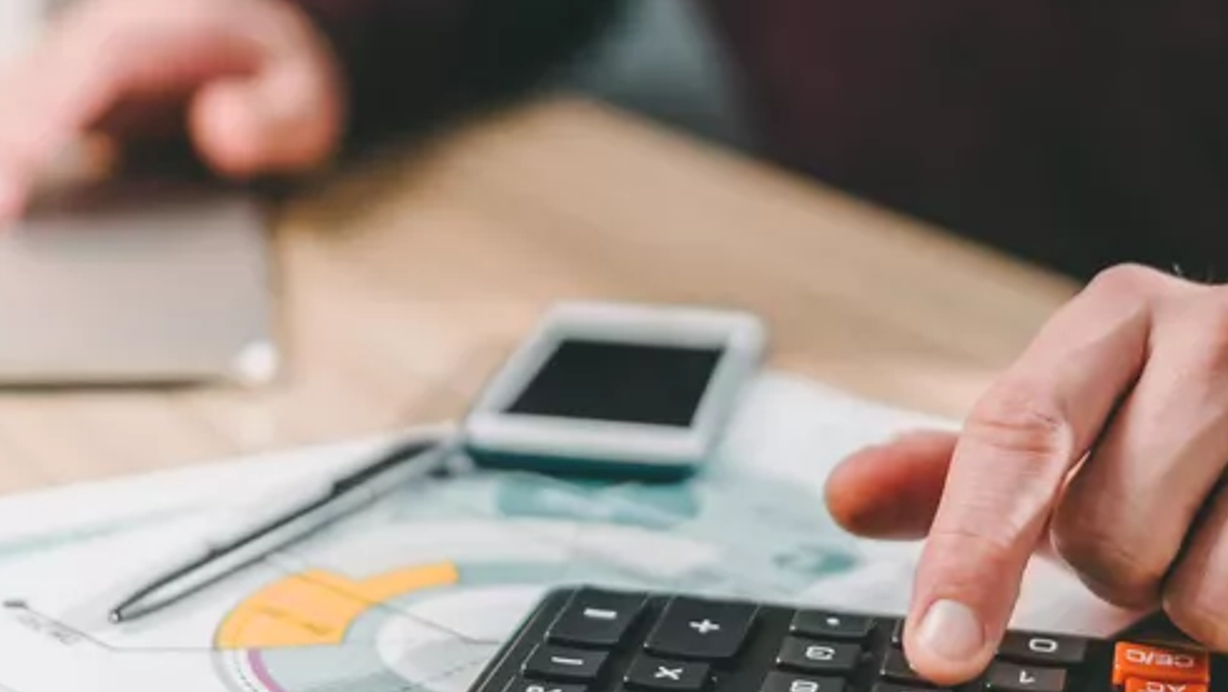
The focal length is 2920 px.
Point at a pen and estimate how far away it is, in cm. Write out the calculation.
Position in the image: (291, 522)
Opposite edges: (111, 618), (457, 435)
Apparent size = √((457 - 111)² + (618 - 435)²) = 391 px
Actual size ≈ 8.7 cm
Depth = focal length × actual size / apparent size = 2920 × 8.7 / 391 = 65.0 cm
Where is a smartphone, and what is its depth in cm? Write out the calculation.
Position in the image: (617, 389)
Opposite edges: (464, 427), (765, 352)
Apparent size = √((765 - 464)² + (427 - 352)²) = 310 px
Actual size ≈ 7.7 cm
Depth = focal length × actual size / apparent size = 2920 × 7.7 / 310 = 72.5 cm
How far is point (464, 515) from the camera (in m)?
0.665
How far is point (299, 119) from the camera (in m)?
0.943
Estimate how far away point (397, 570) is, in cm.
63.4
